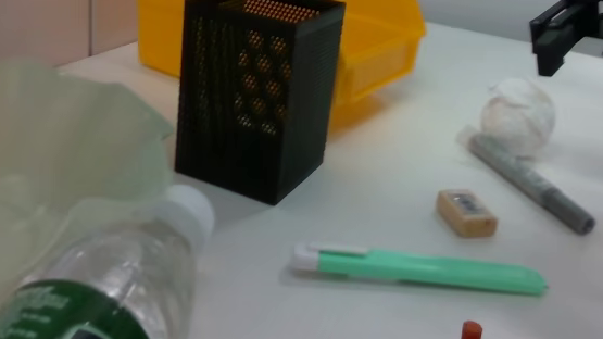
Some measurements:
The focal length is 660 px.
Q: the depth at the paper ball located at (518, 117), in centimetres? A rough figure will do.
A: 46 cm
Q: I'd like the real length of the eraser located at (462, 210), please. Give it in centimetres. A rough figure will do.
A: 4 cm
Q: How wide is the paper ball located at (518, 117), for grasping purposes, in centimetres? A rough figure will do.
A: 5 cm
